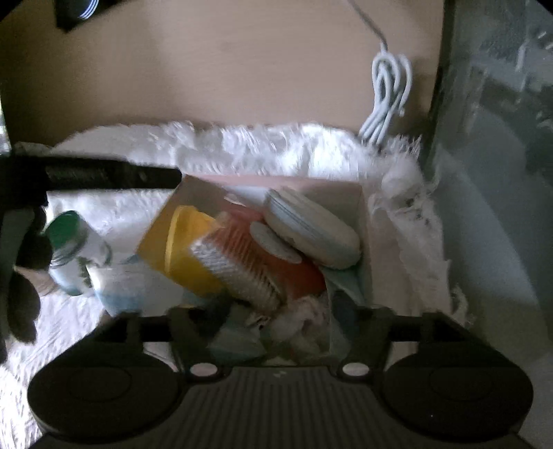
The Euclidean distance from the pale pink box @ 366,221 to the wooden desk @ 221,69 measures 9.9 inches.
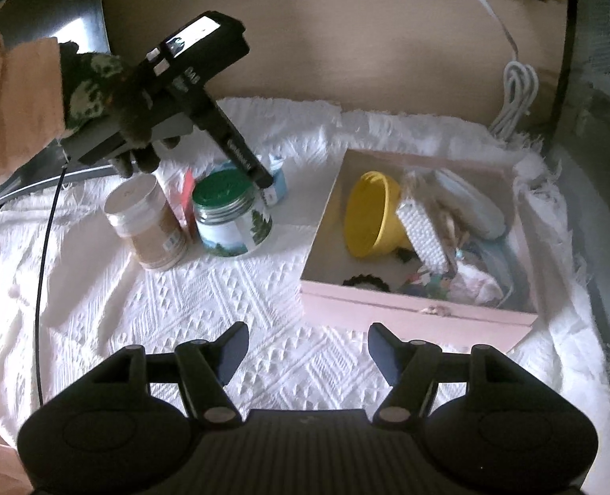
The Euclidean distance from the spot at 304,145 to the white cap @ 130,196 measures 9.1 inches.
